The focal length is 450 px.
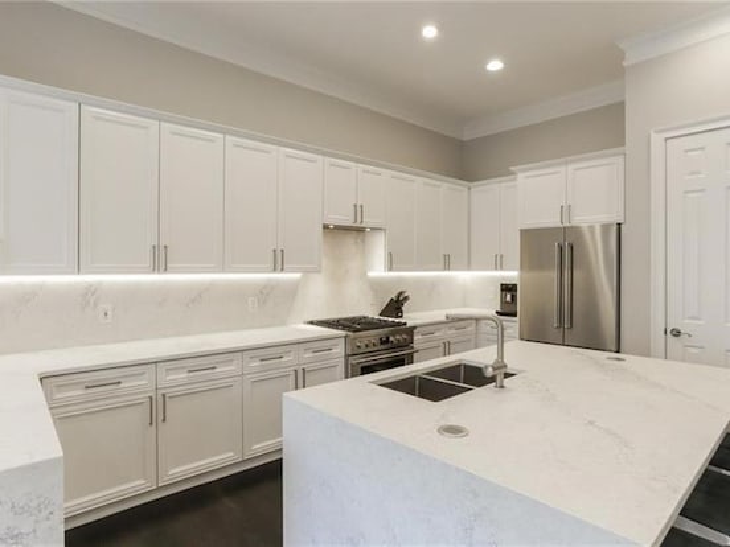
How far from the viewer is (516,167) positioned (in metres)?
4.87

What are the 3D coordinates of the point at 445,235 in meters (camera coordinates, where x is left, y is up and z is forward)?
(-0.90, 0.42, 5.06)

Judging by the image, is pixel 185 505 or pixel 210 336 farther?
pixel 210 336

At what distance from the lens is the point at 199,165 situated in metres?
3.22

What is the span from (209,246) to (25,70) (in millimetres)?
1516

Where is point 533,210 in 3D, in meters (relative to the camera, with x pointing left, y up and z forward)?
(-1.65, 0.61, 4.41)

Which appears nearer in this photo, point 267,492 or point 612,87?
point 267,492

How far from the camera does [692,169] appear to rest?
3293mm

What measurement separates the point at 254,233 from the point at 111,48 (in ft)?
5.16

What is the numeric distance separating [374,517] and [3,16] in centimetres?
348

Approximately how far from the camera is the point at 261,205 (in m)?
3.55

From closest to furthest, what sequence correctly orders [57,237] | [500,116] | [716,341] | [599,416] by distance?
[599,416] → [57,237] → [716,341] → [500,116]

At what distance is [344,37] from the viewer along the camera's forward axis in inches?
139

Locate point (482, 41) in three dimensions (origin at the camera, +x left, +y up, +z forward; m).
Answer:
(-0.92, 1.83, 3.56)

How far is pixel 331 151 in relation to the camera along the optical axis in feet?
13.0

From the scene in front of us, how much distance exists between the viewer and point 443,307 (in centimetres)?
551

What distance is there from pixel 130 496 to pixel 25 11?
302cm

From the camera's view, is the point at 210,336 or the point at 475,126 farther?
the point at 475,126

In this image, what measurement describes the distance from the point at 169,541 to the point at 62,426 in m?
0.83

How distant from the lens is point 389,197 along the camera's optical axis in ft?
14.7

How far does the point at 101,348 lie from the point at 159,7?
235cm

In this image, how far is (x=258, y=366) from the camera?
3183 mm

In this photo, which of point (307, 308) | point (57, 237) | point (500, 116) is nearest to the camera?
point (57, 237)
